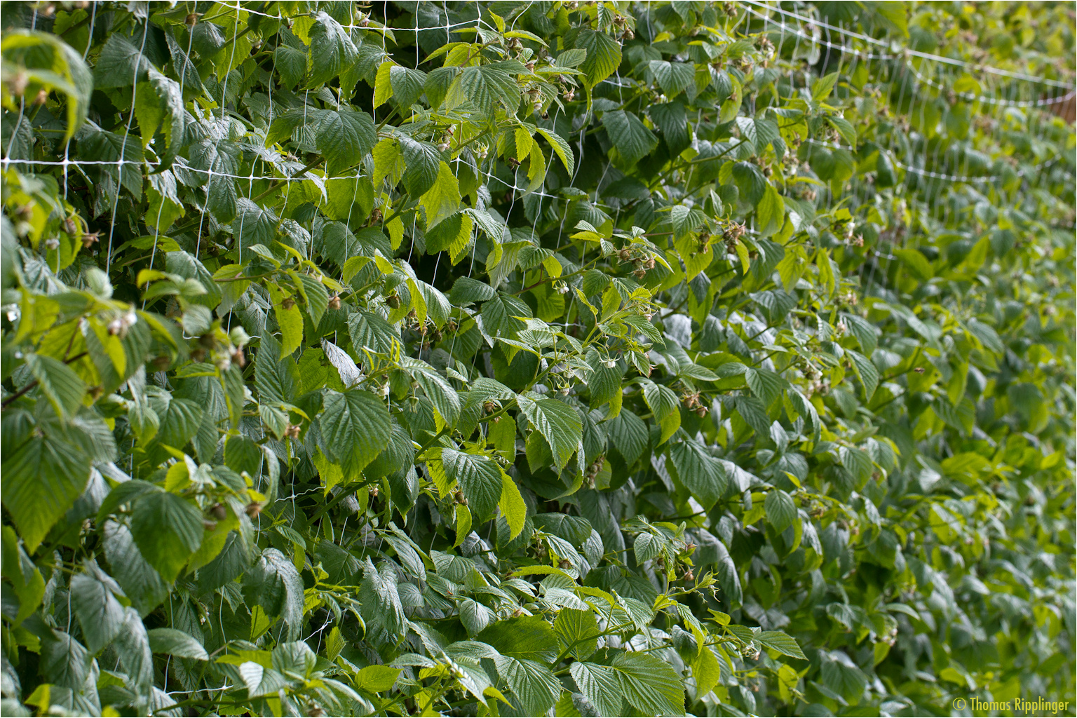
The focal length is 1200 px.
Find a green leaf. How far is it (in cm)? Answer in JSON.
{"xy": [166, 531], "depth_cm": 99.8}
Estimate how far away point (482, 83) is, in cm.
128.3
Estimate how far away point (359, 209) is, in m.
1.359
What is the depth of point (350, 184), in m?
1.344
